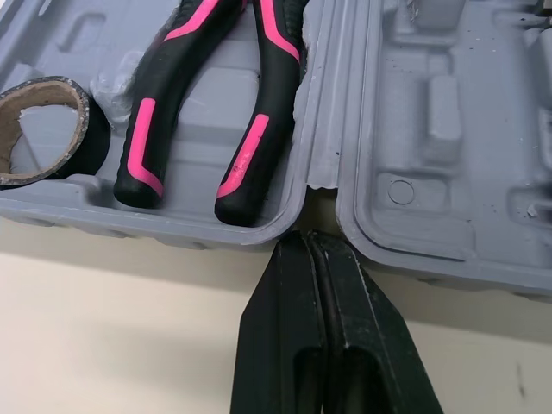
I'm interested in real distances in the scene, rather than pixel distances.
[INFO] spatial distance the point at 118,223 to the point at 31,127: 0.056 m
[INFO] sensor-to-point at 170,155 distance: 0.109 m
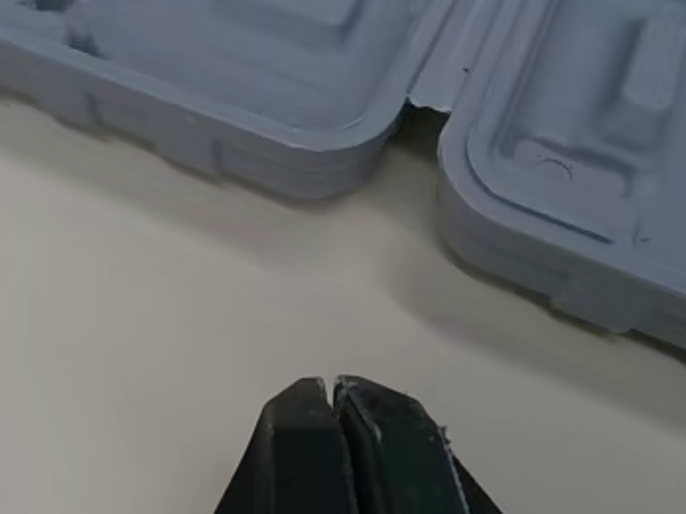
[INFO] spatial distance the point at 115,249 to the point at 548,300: 0.078 m
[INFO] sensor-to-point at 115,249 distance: 0.139 m
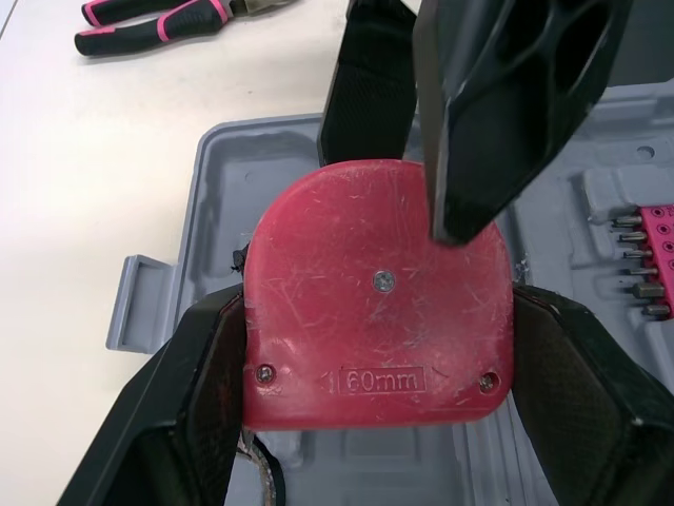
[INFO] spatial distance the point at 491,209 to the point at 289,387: 0.052 m
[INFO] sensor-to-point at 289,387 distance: 0.084 m
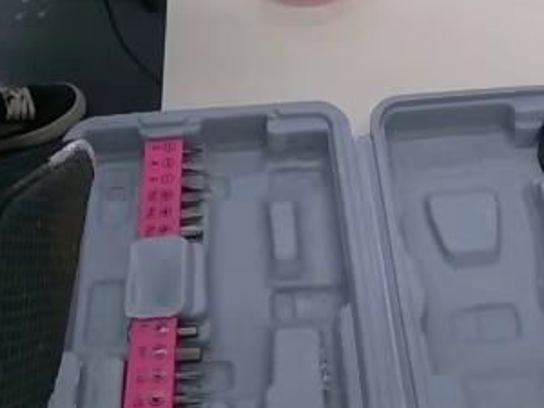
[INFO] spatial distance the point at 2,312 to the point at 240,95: 0.262 m
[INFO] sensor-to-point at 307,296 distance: 0.263 m
